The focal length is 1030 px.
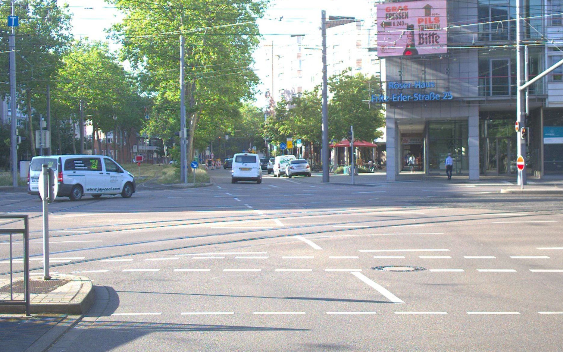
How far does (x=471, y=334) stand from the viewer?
9116 mm

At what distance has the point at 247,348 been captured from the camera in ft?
27.7

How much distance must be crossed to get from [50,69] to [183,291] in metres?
62.0

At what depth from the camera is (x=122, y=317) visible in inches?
400

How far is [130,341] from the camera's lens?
8795 mm

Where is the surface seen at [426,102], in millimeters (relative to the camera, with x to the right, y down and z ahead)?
(8995, -4497, 64035)

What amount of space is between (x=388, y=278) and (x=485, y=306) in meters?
2.66

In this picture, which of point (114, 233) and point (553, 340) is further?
point (114, 233)

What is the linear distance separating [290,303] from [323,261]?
442 centimetres

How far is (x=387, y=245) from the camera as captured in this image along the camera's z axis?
59.4 ft

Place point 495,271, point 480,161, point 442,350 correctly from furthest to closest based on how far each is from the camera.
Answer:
1. point 480,161
2. point 495,271
3. point 442,350

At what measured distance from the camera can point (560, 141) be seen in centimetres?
6244

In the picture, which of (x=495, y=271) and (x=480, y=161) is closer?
(x=495, y=271)

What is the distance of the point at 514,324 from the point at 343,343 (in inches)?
77.1

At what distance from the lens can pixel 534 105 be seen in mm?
62015

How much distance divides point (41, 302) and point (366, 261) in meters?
6.33

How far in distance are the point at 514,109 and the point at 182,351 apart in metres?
61.4

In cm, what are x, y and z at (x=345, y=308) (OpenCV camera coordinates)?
(67, 137, 1078)

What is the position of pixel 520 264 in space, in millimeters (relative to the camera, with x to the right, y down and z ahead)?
(3481, 1288, 15084)

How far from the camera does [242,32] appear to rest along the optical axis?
74.6 m

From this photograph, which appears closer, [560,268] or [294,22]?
[560,268]

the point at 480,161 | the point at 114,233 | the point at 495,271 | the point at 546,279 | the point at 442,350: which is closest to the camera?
the point at 442,350

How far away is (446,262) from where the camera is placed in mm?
15434
